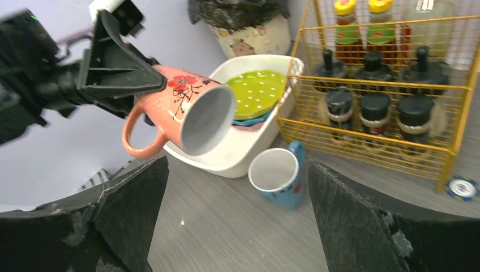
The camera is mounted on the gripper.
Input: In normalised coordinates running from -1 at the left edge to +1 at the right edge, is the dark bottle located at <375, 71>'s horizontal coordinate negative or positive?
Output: positive
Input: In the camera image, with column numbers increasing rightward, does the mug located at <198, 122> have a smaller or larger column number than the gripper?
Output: smaller
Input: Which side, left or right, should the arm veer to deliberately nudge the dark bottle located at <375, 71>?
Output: right
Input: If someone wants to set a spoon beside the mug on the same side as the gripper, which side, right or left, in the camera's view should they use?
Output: right
